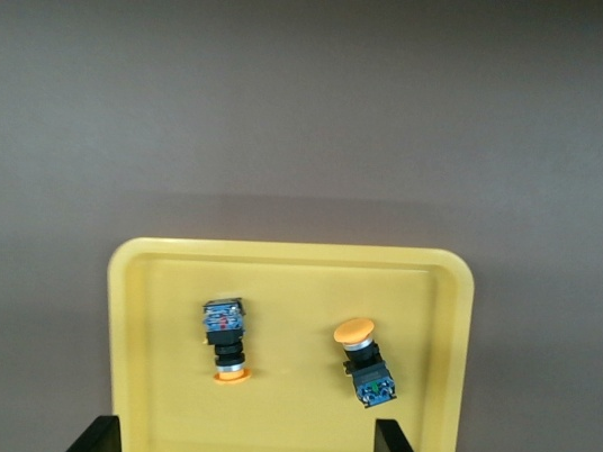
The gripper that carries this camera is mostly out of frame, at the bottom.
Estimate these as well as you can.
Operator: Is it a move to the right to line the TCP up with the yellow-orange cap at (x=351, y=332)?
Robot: yep
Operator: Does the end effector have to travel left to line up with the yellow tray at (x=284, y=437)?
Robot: nope
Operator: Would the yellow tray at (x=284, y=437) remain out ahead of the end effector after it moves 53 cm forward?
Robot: nope
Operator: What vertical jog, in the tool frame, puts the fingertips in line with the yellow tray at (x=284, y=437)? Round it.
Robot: 6 in down.
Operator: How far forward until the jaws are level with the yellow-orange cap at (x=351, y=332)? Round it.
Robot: About 9 in.
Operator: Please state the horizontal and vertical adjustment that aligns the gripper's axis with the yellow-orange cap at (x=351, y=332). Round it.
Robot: 3 in to the right, 1 in down.
